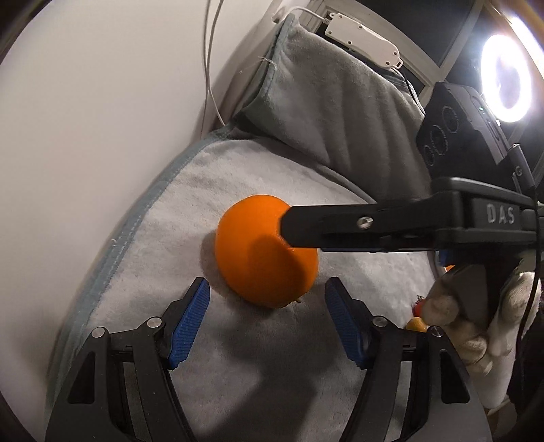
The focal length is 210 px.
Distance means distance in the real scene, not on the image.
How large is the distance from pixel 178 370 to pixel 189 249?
0.084 meters

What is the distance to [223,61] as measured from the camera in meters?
0.177

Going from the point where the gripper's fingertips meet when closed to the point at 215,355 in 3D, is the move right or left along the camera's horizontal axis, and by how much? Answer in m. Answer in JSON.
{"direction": "left", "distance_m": 0.030}

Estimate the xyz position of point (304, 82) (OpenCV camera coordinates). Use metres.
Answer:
(0.050, -0.199, 0.238)

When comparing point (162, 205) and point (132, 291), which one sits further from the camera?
point (162, 205)

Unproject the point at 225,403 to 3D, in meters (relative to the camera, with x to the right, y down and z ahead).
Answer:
(-0.024, 0.098, 0.083)

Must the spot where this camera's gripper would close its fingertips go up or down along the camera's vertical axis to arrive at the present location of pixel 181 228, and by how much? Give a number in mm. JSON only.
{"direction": "up", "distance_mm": 32}

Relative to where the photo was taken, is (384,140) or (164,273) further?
(384,140)

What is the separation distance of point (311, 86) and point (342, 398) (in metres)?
0.351

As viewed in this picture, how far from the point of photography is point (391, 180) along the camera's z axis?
0.306 m

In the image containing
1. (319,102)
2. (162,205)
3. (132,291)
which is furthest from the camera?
(319,102)

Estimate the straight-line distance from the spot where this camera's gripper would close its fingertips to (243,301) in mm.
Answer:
23

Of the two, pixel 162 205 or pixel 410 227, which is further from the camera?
pixel 162 205

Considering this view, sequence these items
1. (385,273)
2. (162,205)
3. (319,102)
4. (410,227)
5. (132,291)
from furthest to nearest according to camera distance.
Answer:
1. (319,102)
2. (385,273)
3. (162,205)
4. (132,291)
5. (410,227)

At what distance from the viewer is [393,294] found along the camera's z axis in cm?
21.0

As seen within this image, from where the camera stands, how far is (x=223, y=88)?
234 mm

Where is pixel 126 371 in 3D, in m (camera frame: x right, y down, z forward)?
(-0.075, 0.077, 0.071)

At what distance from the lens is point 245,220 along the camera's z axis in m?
0.118

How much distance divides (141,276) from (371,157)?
0.331 metres

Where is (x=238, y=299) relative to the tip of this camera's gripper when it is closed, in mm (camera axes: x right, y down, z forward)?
(-20, 14, 1)

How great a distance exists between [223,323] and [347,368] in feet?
0.331

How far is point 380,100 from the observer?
230 millimetres

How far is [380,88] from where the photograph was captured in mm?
221

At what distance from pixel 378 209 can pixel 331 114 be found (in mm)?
254

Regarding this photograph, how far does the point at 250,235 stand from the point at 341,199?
22.1 centimetres

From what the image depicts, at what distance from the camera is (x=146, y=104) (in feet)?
0.326

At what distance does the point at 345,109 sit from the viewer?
0.834ft
